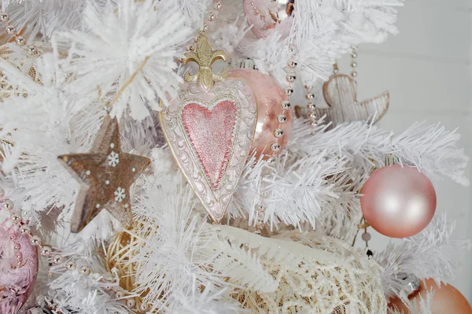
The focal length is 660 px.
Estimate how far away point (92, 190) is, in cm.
48.3
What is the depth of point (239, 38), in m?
0.638
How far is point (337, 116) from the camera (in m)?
0.719
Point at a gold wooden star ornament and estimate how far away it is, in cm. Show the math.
Pixel: (104, 177)
Edges: (79, 230), (116, 118)
Size in pixels = √((116 − 79)² + (230 − 118)²) = 118 px
Real size ≈ 8.9 cm
Depth = focal length × real size ÷ size in pixels = 660 × 8.9 ÷ 118 = 49.8 cm
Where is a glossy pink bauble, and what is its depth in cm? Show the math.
Pixel: (267, 112)
Edges: (257, 71), (277, 153)
Size in pixels = √((277 − 257)² + (153 − 71)²) = 84 px
Real size ≈ 7.6 cm
Depth = focal length × real size ÷ size in pixels = 660 × 7.6 ÷ 84 = 59.7 cm
